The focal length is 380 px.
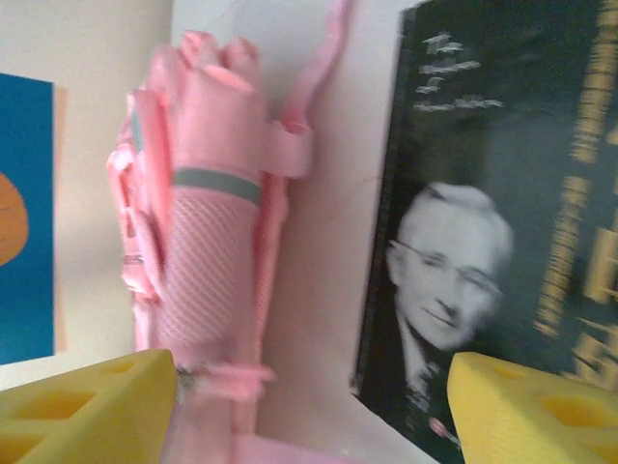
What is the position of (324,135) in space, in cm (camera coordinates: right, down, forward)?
(1.2, -6.4, 25.4)

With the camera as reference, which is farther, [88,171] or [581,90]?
[88,171]

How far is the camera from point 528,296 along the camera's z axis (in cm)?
14.2

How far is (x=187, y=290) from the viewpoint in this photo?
6.70 inches

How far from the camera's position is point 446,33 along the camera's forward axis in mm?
172

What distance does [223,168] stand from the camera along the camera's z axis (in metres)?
0.181

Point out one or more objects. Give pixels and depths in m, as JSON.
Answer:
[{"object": "dark book", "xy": [483, 242], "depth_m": 0.157}]

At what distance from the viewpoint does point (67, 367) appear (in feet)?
2.023

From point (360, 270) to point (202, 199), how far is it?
0.102 metres

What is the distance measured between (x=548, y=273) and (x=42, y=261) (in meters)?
0.636

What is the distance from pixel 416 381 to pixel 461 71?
145 millimetres

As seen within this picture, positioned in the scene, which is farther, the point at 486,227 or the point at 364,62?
the point at 364,62

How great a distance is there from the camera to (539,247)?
0.456 feet

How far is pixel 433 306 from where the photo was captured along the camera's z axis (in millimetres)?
177

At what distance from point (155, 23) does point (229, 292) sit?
1.793ft

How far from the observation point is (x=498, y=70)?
0.152m

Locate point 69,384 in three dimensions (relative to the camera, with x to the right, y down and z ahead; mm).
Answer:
(-46, 29, 72)

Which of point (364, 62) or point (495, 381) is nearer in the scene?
point (495, 381)
